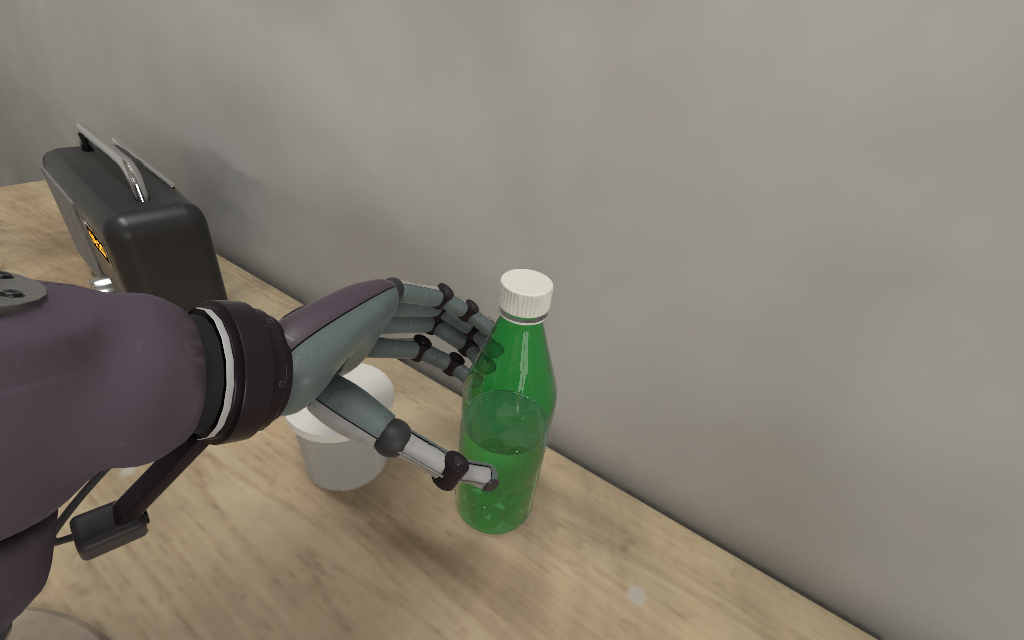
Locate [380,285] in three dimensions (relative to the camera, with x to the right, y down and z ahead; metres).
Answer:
(-0.077, -0.020, 0.275)

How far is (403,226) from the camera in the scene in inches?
17.39

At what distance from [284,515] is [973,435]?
45.6 centimetres

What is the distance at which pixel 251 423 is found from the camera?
20.3cm

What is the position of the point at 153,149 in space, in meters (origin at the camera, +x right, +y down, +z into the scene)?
(-0.508, -0.242, 0.661)

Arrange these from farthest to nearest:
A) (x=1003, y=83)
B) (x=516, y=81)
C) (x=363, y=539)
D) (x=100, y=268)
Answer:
(x=100, y=268) → (x=363, y=539) → (x=516, y=81) → (x=1003, y=83)

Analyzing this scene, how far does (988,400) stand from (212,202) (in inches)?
31.01

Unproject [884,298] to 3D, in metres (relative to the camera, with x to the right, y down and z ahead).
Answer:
(0.203, -0.012, 0.254)

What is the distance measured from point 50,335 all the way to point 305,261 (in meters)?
0.443

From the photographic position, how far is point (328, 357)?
23.0cm

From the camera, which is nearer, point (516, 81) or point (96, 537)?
point (96, 537)

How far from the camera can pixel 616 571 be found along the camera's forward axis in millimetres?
360

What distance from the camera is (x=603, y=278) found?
1.134 feet

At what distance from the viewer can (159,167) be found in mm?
675

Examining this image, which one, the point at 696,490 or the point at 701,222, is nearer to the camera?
the point at 701,222

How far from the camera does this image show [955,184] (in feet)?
0.720

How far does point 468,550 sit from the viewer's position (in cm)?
36.0

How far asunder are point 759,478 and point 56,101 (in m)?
1.153

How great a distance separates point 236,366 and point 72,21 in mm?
781

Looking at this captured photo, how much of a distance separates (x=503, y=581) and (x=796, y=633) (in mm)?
215

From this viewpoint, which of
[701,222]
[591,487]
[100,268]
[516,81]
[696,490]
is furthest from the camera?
[100,268]

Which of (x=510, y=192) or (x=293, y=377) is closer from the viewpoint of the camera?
(x=293, y=377)

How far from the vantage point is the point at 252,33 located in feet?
1.460
